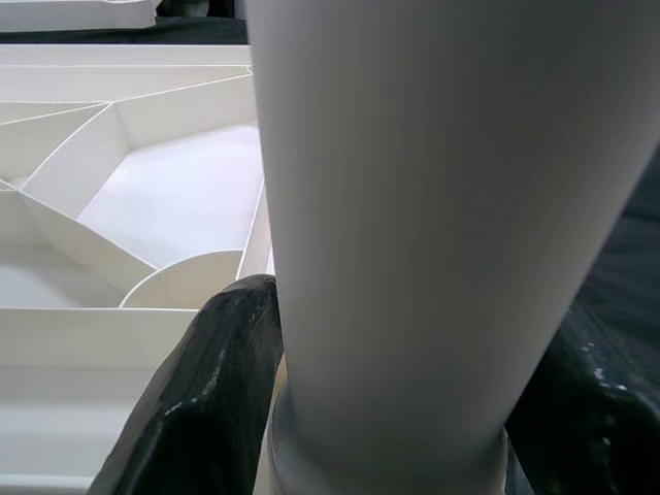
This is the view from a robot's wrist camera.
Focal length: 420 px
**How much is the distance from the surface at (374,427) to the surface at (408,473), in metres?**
approx. 0.013 m

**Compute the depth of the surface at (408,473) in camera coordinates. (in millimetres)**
approx. 67 mm

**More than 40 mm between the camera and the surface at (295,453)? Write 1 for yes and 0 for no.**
1

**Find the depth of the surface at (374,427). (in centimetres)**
approx. 6.2 cm

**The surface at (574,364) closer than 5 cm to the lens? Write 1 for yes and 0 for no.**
0

